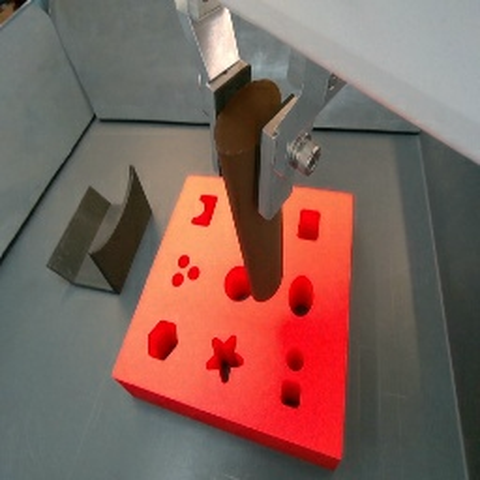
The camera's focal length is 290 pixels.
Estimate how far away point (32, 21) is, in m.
0.597
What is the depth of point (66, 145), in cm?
58.7
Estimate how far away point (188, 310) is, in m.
0.326
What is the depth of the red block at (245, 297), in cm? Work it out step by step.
Real span ≈ 22.6 cm
Edge pixels: (154, 265), (347, 334)
Span in pixels = sqrt((347 - 154)^2 + (334 - 265)^2) = 205 px
Depth = focal length * real span / span in pixels = 290 * 22.6 / 205 = 32.0 cm
